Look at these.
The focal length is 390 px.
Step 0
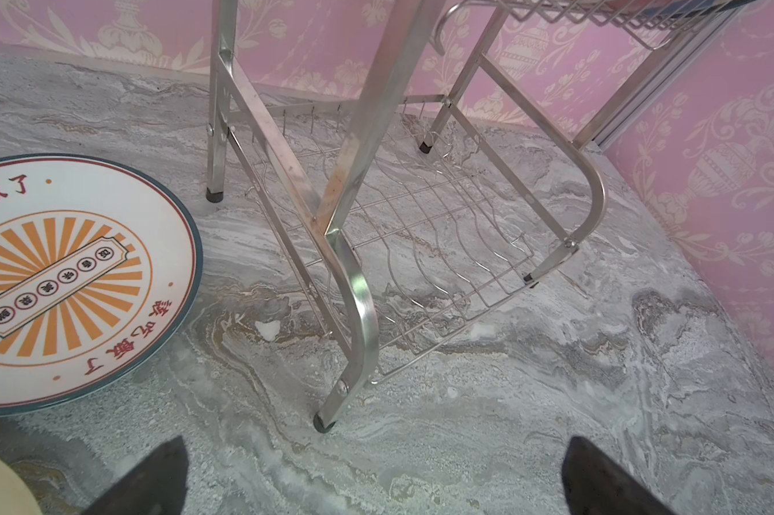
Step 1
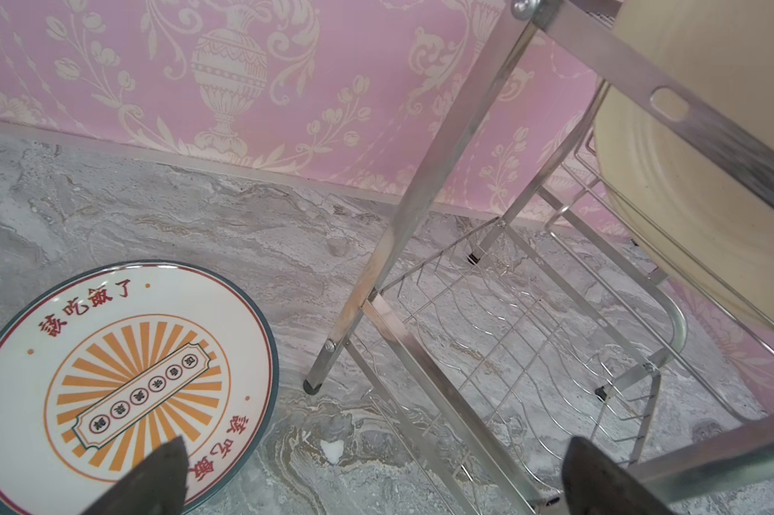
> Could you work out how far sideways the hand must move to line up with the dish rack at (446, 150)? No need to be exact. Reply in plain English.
The left-right offset of the dish rack at (446, 150) with respect to the end effector is 34 millimetres to the right.
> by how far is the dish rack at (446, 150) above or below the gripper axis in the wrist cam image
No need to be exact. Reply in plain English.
The TCP, moving up or down in the tool frame to center on the dish rack at (446, 150), needs to go 39 millimetres up.
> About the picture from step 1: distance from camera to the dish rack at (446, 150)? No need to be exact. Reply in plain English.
By my estimate, the dish rack at (446, 150) is 186 millimetres from the camera.
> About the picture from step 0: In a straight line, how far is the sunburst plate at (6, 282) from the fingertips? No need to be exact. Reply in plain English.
The Euclidean distance from the gripper fingertips to the sunburst plate at (6, 282) is 318 millimetres.
